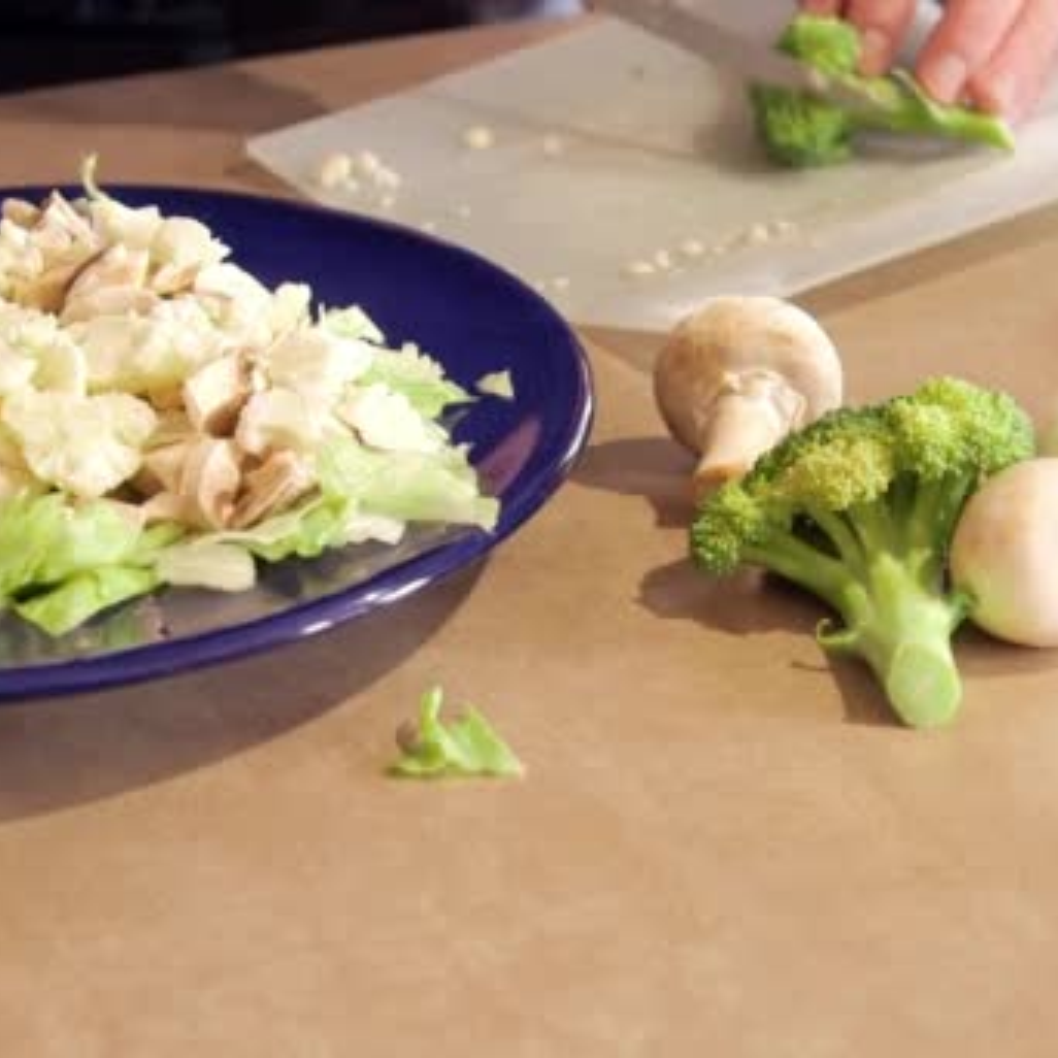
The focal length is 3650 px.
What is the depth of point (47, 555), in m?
0.794
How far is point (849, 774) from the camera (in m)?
0.810
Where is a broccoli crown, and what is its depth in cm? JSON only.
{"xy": [873, 527], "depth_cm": 85.8}
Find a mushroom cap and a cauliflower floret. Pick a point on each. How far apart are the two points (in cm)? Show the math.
Mushroom cap: pixel (1050, 552), depth ≈ 83.2 cm
Cauliflower floret: pixel (81, 437), depth ≈ 82.2 cm
Difference across the image ≈ 22.1 cm
Depth difference = 83.2 - 82.2 = 1.0 cm
Total distance = √(difference across the image² + depth difference²) = √(22.1² + 1.0²) = 22.1 cm
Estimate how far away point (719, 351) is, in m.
0.924
